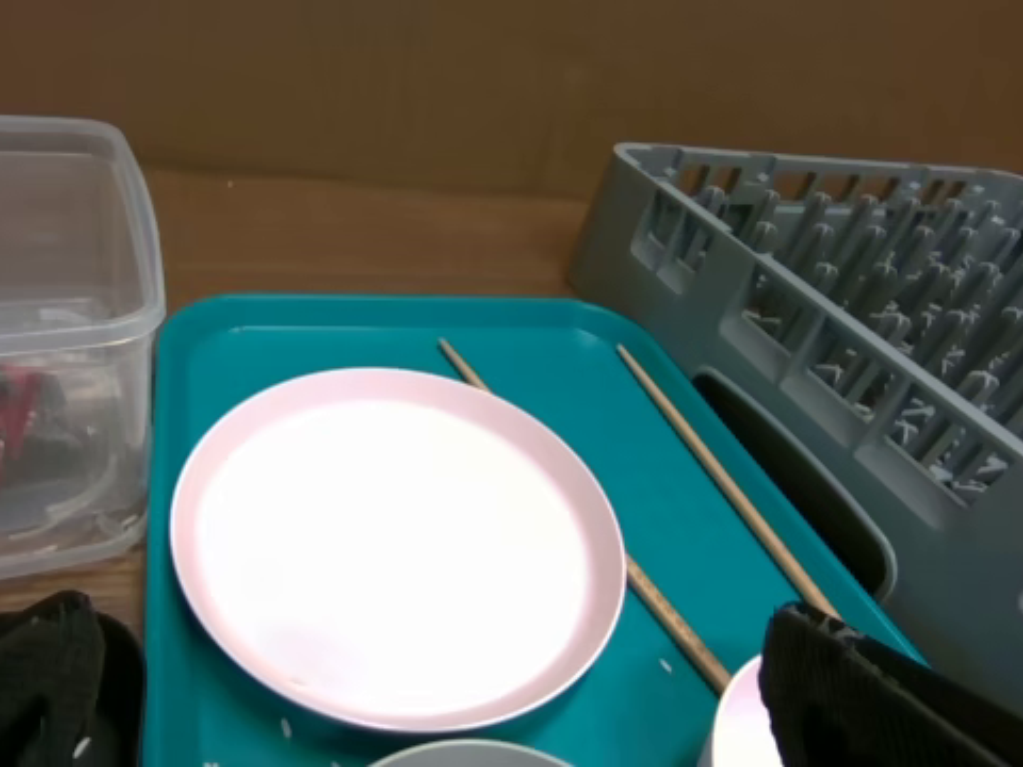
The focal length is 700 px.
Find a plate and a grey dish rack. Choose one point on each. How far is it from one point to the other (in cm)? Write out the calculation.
Plate: at (401, 561), depth ≈ 28.6 cm
Grey dish rack: at (881, 290), depth ≈ 54.1 cm
Offset across the image ≈ 39.4 cm
Depth offset = 54.1 - 28.6 = 25.5 cm
Straight-line distance = √(offset across the image² + depth offset²) = √(39.4² + 25.5²) = 46.9 cm
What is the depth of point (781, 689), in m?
0.091
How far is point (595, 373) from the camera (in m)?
0.428
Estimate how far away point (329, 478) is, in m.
0.313
